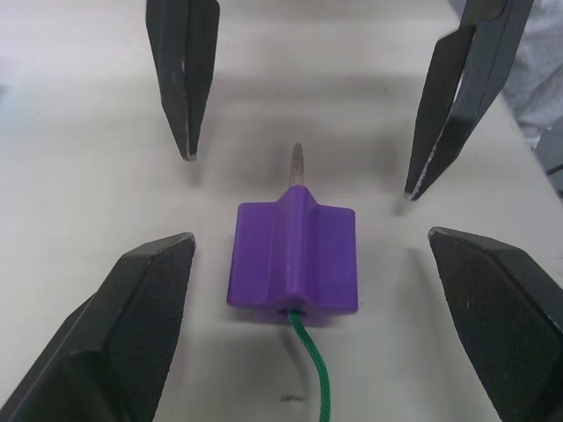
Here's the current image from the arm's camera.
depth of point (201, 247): 11.1 centimetres.
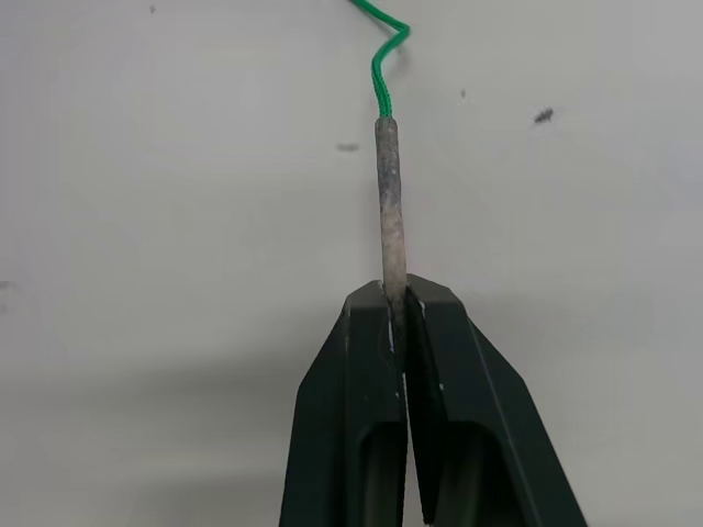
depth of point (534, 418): 6.2 centimetres.
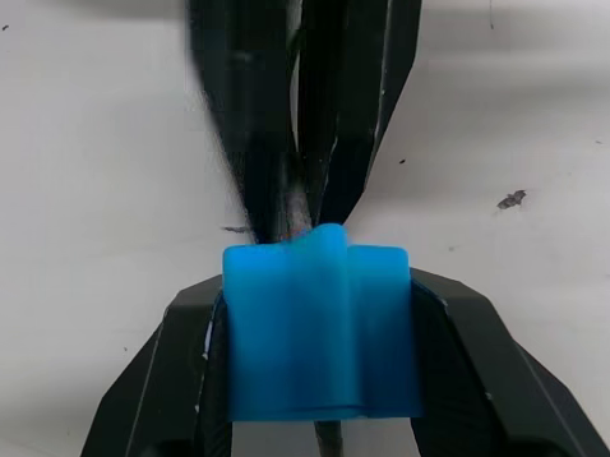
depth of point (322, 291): 7.6 centimetres.
